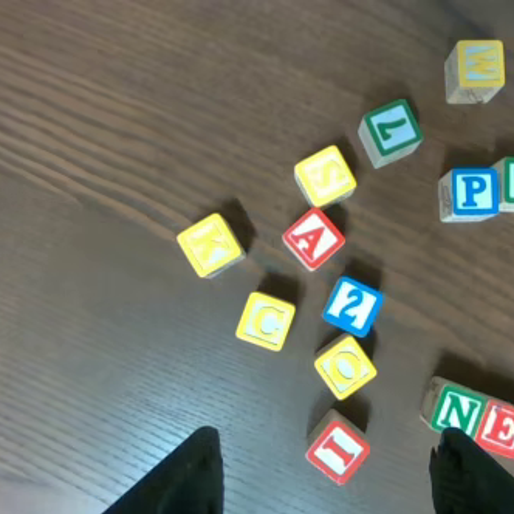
Input: Would a move to the left bring the gripper in line with the yellow cube @ (267,318)? Answer yes or no.
Output: Yes.
Input: Determine the axial distance between the fingertips and the yellow cube @ (267,318). [cm]
Output: Roughly 19.7 centimeters.
Input: How far do I need to slide sideways to line up with the yellow block @ (208,242), in cm?
Output: 7.1 centimeters left.
Input: Along the approach direction, how far must the gripper still advance to reach the yellow block @ (208,242), in cm?
Output: Roughly 21.7 centimeters.
